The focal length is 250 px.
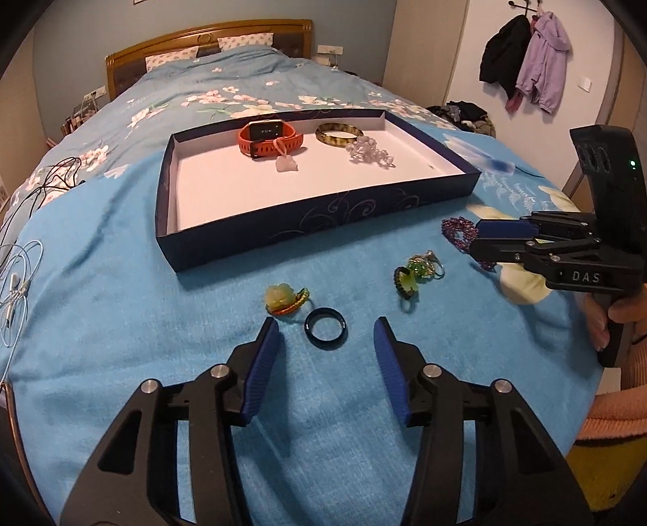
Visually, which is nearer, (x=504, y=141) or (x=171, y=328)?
(x=171, y=328)

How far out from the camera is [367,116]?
316 millimetres

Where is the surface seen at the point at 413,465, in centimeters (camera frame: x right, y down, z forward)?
(4.2, 9.9, 8.5)

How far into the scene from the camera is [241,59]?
1.222 m

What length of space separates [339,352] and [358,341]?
0.012 m

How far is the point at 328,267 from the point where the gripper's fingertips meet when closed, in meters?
0.041

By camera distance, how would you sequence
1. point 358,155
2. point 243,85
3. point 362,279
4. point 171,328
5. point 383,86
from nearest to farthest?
point 171,328 → point 362,279 → point 358,155 → point 243,85 → point 383,86

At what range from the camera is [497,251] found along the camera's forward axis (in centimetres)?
14.8

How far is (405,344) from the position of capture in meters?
0.094

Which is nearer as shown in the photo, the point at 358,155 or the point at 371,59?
the point at 358,155

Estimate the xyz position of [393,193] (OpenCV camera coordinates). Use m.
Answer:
(0.051, -0.052, 0.181)

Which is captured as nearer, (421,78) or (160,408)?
(160,408)

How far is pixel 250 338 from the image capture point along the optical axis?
0.122 metres

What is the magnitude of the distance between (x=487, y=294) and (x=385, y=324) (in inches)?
4.10

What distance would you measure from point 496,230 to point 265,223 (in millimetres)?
185

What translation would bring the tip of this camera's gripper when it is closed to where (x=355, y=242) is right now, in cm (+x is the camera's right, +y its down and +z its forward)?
(2.1, -4.7, 4.4)

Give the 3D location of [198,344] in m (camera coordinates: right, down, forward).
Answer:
(-0.068, 0.044, 0.115)

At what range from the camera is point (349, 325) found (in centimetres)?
13.4

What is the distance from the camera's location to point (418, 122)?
673mm

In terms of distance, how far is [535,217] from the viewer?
0.535 feet

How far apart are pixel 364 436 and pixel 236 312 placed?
0.093 m

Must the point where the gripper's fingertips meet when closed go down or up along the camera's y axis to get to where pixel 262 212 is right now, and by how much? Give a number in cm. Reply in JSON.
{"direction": "up", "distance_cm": 6.3}

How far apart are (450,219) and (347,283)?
0.410ft

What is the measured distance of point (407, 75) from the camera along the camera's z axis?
1.787m

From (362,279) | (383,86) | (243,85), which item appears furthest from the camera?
(383,86)

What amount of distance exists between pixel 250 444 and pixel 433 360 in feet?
0.347

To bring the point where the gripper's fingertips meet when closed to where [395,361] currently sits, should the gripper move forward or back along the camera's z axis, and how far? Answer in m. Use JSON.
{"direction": "back", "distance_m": 0.046}
